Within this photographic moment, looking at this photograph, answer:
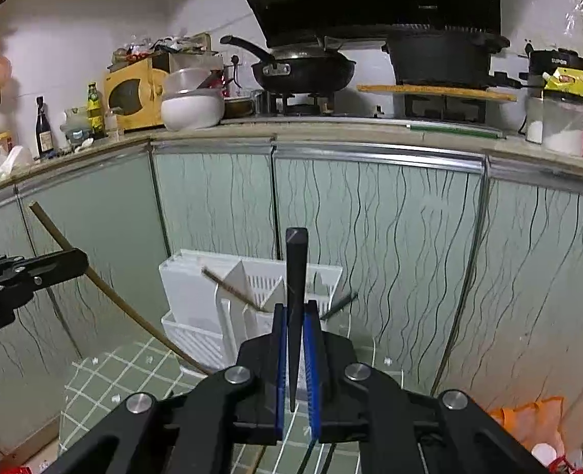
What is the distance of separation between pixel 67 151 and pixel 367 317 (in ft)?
3.17

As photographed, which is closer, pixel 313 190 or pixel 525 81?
pixel 313 190

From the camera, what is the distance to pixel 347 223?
659 millimetres

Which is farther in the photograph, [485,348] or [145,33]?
[145,33]

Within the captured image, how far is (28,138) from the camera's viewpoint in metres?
0.89

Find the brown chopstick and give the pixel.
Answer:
(113, 294)

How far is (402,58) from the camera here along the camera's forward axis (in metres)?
0.69

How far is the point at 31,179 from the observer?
1.870ft

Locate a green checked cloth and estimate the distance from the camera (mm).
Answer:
(115,372), 439 mm

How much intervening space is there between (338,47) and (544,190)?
658 mm

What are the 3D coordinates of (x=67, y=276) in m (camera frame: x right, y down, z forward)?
(-0.142, 0.025, 0.162)

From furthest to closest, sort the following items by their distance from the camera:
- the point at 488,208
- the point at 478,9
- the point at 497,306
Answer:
the point at 478,9 → the point at 497,306 → the point at 488,208

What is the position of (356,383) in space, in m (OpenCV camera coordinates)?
(0.017, 0.039, 0.076)

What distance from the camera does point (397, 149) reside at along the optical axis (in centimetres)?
54.7

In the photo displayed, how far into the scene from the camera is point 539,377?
1.713ft

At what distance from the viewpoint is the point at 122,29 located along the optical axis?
3.685 ft

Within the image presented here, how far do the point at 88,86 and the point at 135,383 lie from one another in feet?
4.26

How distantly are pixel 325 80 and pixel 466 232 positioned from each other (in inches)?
22.52

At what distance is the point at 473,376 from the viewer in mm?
614

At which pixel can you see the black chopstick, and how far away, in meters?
[295,269], 0.101 meters

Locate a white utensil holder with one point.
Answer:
[197, 289]
